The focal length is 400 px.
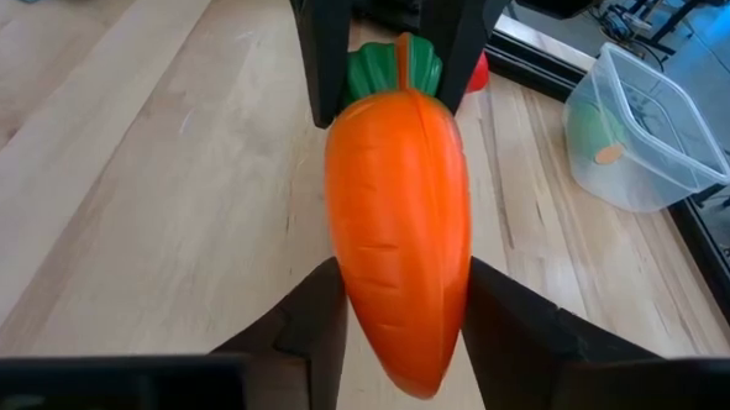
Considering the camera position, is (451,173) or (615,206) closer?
(451,173)

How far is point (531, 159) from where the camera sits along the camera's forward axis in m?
0.400

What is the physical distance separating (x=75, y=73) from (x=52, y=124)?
0.046 m

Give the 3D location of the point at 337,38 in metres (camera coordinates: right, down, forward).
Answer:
(-0.007, -0.045, 0.110)

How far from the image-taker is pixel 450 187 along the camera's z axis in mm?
89

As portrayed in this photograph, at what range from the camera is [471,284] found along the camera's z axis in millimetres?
93

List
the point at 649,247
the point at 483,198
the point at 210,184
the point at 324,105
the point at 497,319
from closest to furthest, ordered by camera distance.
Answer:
the point at 497,319 → the point at 324,105 → the point at 210,184 → the point at 483,198 → the point at 649,247

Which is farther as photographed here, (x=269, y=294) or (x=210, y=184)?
(x=210, y=184)

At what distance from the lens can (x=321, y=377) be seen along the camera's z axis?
7.2cm

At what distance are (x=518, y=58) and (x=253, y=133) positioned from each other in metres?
0.376

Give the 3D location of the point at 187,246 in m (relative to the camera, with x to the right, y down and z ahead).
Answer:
(-0.096, 0.022, 0.218)

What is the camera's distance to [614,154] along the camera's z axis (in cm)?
36.7

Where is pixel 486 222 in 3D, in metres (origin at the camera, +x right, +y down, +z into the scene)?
(0.097, 0.014, 0.320)

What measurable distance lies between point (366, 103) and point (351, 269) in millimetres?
40

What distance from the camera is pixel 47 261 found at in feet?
0.620

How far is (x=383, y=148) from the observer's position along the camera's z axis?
8.9 cm

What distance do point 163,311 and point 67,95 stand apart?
0.498 ft

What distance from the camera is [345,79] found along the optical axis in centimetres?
11.3

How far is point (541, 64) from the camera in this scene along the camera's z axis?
1.701 feet

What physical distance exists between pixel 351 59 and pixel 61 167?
192 millimetres

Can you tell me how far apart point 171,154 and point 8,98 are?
0.294 feet

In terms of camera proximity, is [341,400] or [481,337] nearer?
[481,337]

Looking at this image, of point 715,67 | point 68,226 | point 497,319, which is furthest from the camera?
point 715,67
